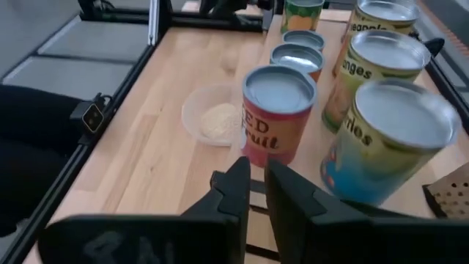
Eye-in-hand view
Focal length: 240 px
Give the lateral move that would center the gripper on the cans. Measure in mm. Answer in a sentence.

I'd say 25 mm right.

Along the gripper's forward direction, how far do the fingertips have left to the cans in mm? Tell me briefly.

About 86 mm, forward only.

